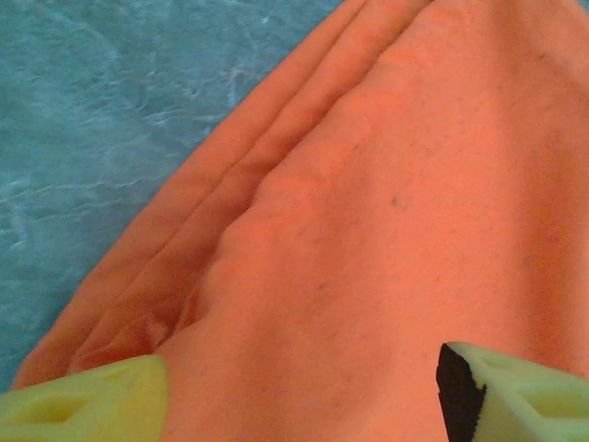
Would you say the point at <26, 314> lies more than 7 inches from where the camera is? Write 1 for yes and 0 for no.
0
I'd like to know which is nearer the camera: the point at <243, 293> or the point at <426, 322>.
point at <243, 293>
In terms of distance to the camera, which is greater: the point at <4, 24> or the point at <369, 329>?
point at <369, 329>
Range to the point at <263, 188>? Use inches. Number only.
5.9
Determine whether the point at <335, 266> is positioned at a distance of less than 3 inches from the camera. Write 1 for yes and 0 for no.
0
